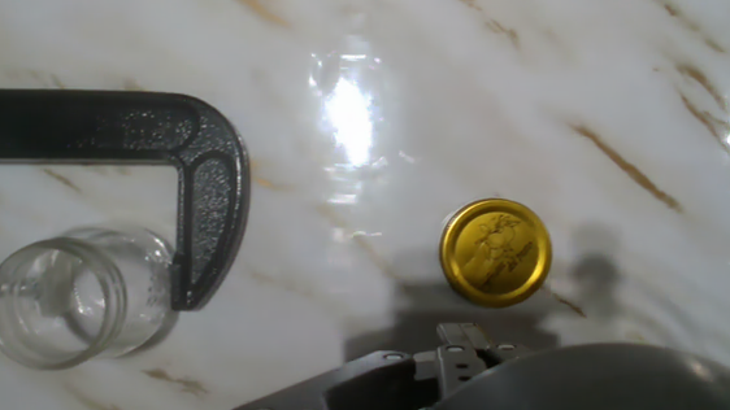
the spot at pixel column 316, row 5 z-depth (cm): 38.9
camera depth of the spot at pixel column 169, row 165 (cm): 38.8
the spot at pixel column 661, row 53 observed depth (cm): 38.8
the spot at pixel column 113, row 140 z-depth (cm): 38.0
